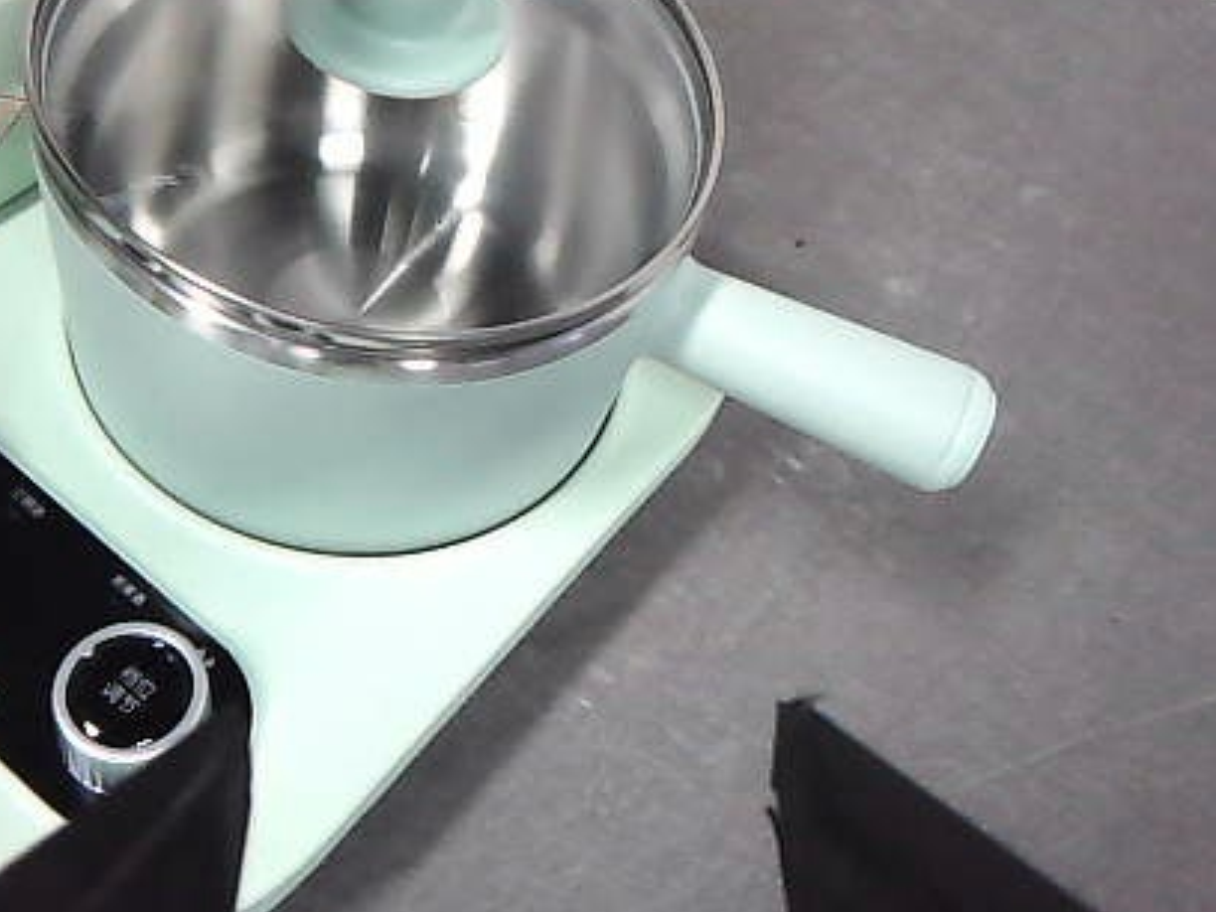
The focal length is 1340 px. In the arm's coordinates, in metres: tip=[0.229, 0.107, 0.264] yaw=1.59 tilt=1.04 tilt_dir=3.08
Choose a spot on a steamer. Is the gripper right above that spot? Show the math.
Steamer: at (341, 406)
Where the gripper would land: below the picture
Offset right in the picture ≈ -0.022 m
Offset up in the picture ≈ 0.125 m
Picture right, in the arm's axes = (cos(yaw), sin(yaw)) = (cos(1.59), sin(1.59)) = (-0.019, 1.000)
Picture up, in the arm's axes = (-sin(yaw), cos(yaw)) = (-1.000, -0.019)
Move = offset right × picture right + offset up × picture up = -0.022 × (-0.019, 1.000) + 0.125 × (-1.000, -0.019) = (-0.125, -0.024) m
Goal = tip + move = (0.229, 0.107) + (-0.125, -0.024) = (0.104, 0.083) m
Length of the move = √((-0.125)² + (-0.024)²) = 0.127 m
Lined up (within 0.02 m)? 0.127 ≥ 0.02, so no
